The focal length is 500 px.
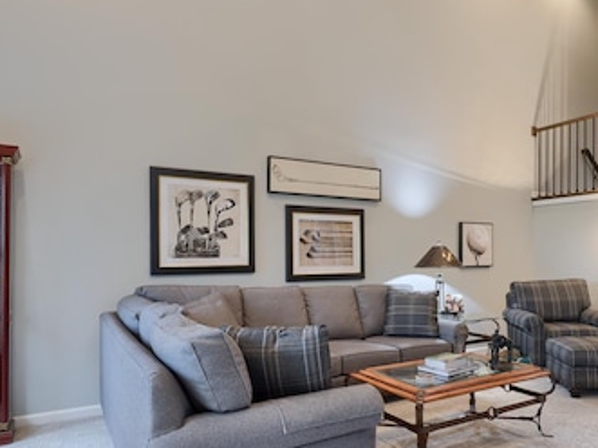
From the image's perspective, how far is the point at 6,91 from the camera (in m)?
3.84

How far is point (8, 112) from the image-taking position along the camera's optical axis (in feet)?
12.6

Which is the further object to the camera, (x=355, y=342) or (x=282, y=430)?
(x=355, y=342)

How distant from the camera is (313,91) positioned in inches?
194

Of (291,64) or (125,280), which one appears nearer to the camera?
(125,280)

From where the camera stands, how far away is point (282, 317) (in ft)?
13.9

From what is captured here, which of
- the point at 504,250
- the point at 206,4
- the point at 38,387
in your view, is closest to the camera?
the point at 38,387

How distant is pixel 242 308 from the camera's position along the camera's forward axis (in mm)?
4172

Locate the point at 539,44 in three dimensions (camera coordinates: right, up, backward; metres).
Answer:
(3.23, 2.38, -6.56)

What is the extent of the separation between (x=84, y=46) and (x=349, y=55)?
236cm

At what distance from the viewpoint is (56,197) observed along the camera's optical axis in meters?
3.89

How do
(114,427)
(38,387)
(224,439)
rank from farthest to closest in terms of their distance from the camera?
(38,387)
(114,427)
(224,439)

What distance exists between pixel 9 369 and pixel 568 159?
6837 millimetres

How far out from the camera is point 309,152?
4866 millimetres

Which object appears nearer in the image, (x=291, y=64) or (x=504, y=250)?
(x=291, y=64)

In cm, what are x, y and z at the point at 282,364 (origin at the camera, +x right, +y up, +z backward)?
(-6, -61, -212)

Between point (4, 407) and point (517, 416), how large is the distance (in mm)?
3456

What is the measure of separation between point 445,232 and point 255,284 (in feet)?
7.69

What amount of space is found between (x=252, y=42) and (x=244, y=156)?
3.29 ft

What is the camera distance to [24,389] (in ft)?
12.1

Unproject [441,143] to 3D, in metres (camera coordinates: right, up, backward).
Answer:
(1.65, 0.90, -5.65)

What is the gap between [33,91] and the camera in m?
3.91

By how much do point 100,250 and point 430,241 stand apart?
3.31m
